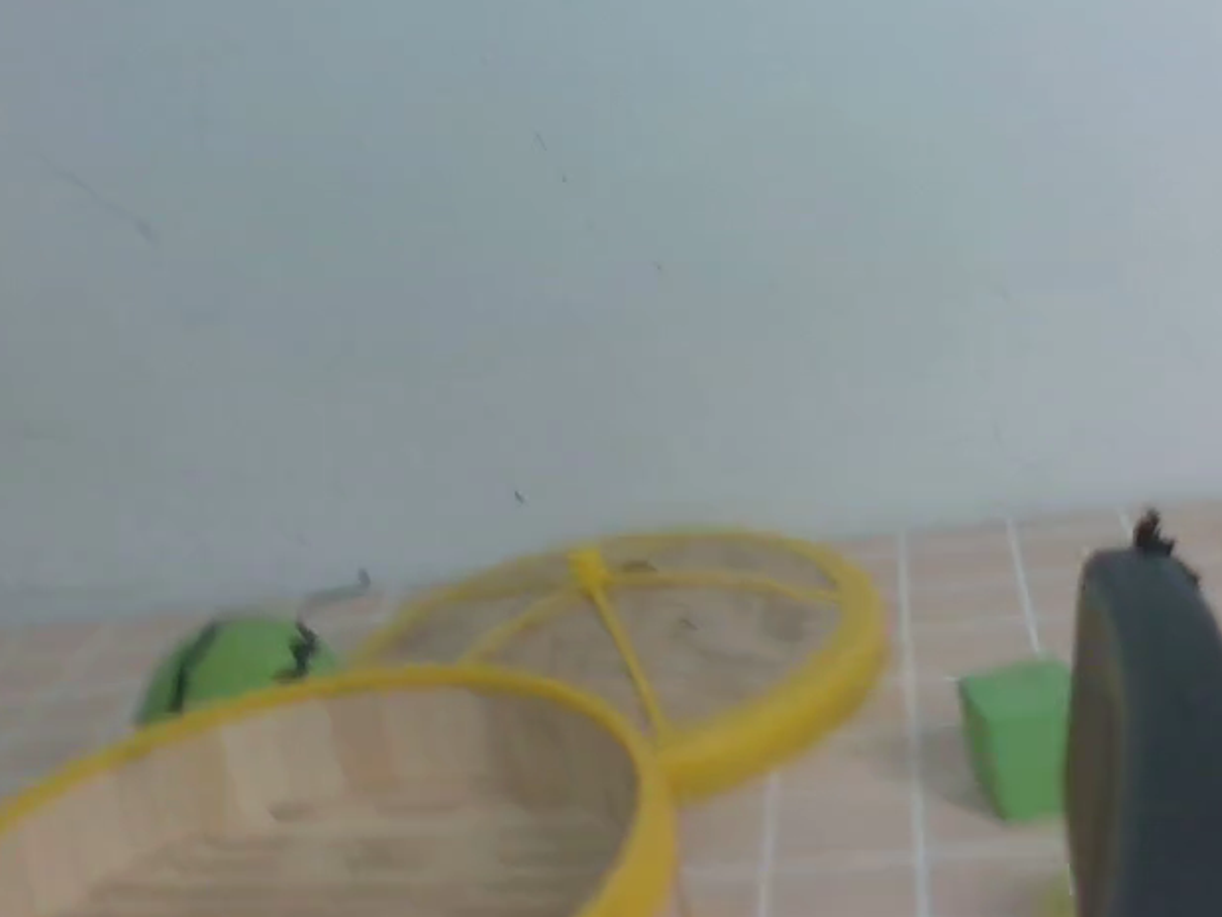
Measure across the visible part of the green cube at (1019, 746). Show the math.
Physical size ~ 4.7 cm
Edges: (1012, 666), (1027, 818)
Size in pixels = sqrt((1027 - 1012)**2 + (818 - 666)**2) = 153 px
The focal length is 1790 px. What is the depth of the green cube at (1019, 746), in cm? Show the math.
Depth = focal length * physical size / size in pixels = 1790 * 4.7 / 153 = 55.0 cm
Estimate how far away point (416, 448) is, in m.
0.830
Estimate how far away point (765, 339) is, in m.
0.794
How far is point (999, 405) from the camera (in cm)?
78.6
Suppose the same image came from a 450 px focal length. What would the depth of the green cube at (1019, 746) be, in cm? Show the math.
Depth = focal length * physical size / size in pixels = 450 * 4.7 / 153 = 13.8 cm
